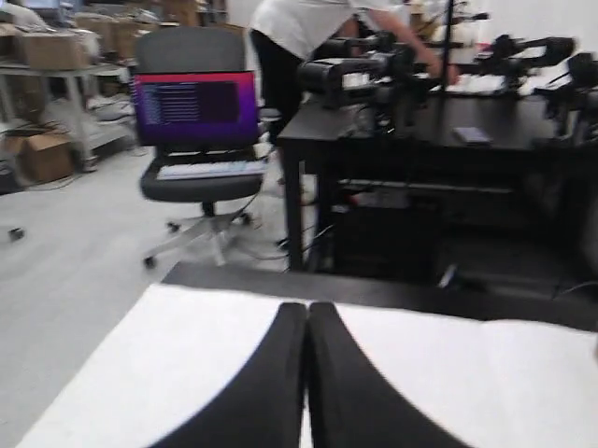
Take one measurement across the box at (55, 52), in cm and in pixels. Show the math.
Real size ~ 19.9 cm
Edge pixels: (55, 33), (55, 69)
Size in pixels = 69 - 33 = 36 px
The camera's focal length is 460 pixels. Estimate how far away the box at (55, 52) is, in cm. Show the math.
Distance = focal length * real size / size in pixels = 460 * 19.9 / 36 = 254.3 cm
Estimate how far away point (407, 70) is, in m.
0.894
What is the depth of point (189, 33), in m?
1.691
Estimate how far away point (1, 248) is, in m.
2.006
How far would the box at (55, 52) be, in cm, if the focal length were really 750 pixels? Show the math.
Distance = focal length * real size / size in pixels = 750 * 19.9 / 36 = 414.6 cm
